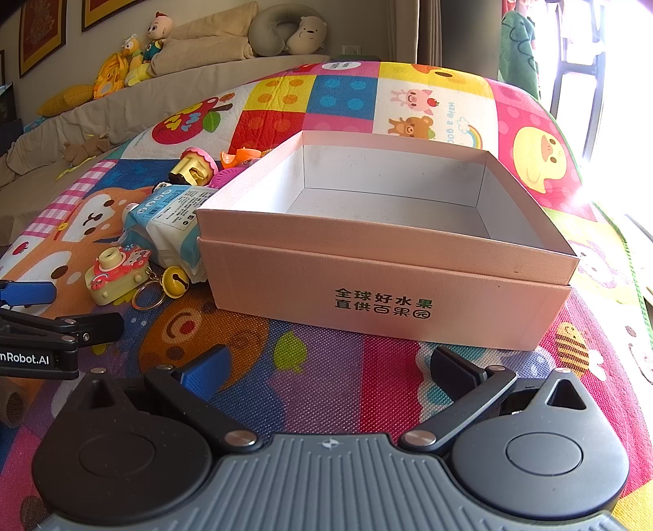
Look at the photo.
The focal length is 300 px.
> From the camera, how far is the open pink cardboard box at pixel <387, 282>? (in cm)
14.4cm
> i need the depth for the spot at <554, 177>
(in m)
0.386m
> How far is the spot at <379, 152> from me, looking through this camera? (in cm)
28.9cm
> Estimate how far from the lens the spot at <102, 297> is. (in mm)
175mm
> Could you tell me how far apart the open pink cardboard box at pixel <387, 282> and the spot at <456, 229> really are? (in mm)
151mm
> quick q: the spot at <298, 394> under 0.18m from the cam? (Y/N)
Y
